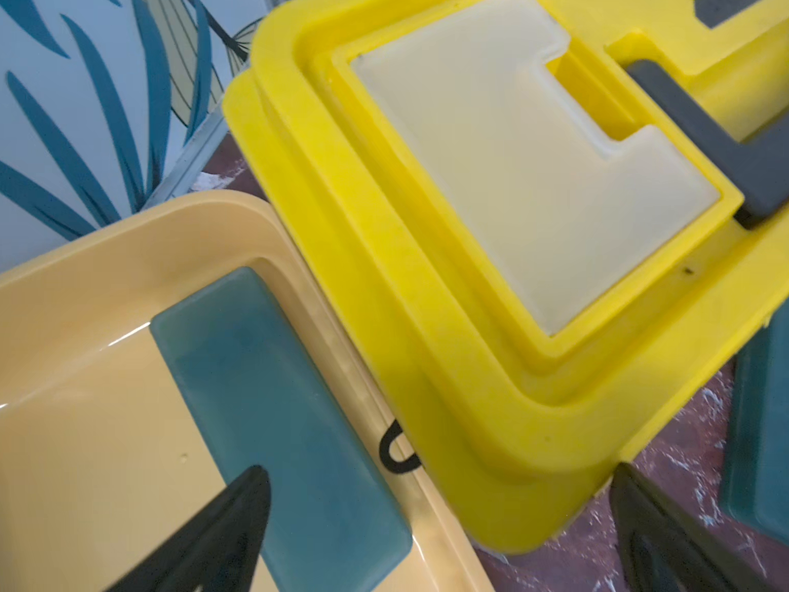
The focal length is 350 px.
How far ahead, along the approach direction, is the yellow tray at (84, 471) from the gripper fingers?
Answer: 0.08 meters.
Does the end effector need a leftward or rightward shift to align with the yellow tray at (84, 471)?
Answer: Left.
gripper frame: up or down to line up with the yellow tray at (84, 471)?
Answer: Down.
